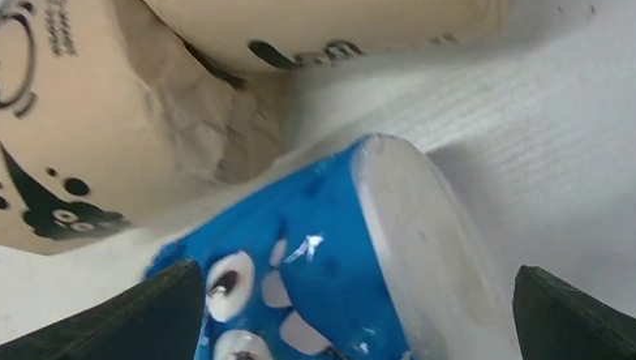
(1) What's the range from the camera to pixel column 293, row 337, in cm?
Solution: 15.0
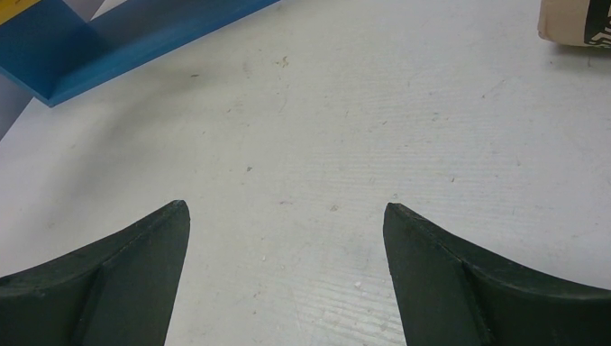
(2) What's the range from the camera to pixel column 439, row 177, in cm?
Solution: 25.9
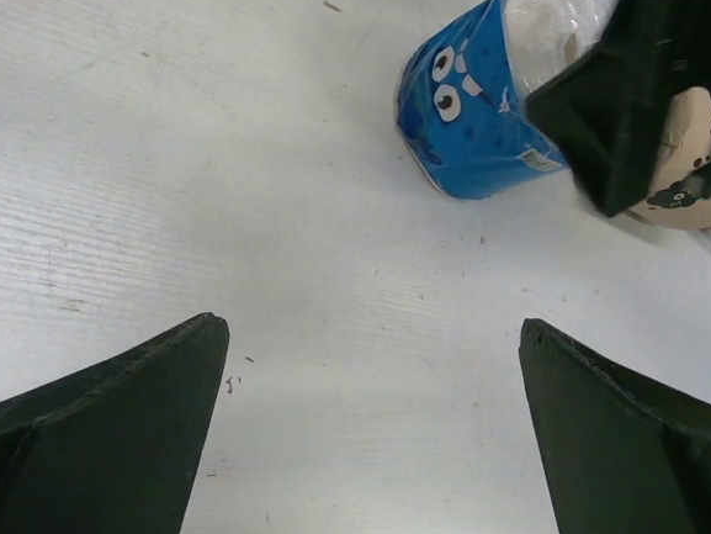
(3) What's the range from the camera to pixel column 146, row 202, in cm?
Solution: 27.0
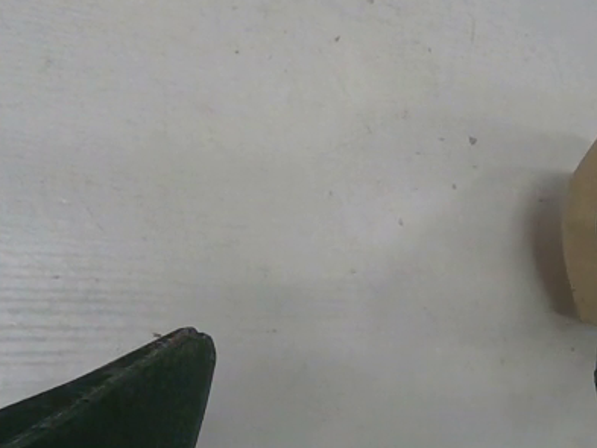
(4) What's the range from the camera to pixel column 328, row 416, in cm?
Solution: 26.3
